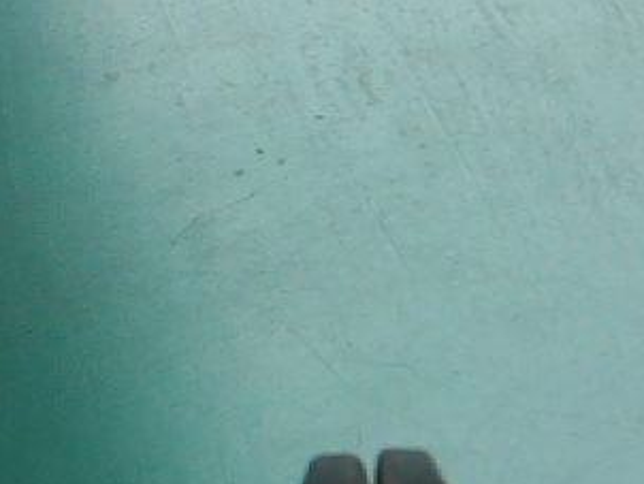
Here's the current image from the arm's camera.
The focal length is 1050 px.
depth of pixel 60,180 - 40 cm
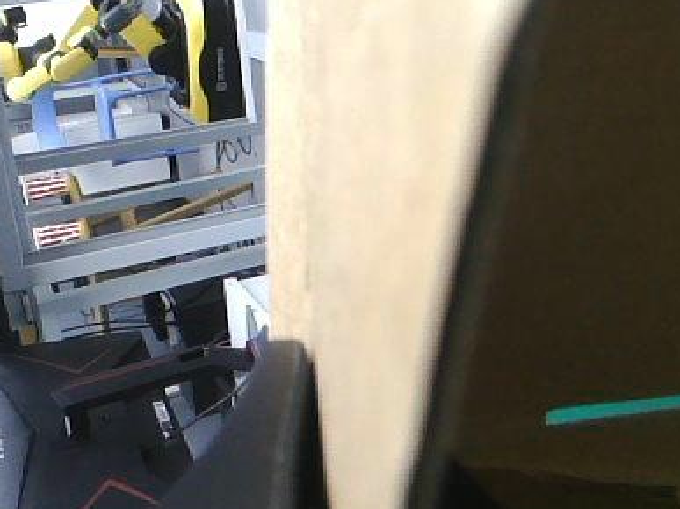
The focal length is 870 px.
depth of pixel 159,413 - 189 cm
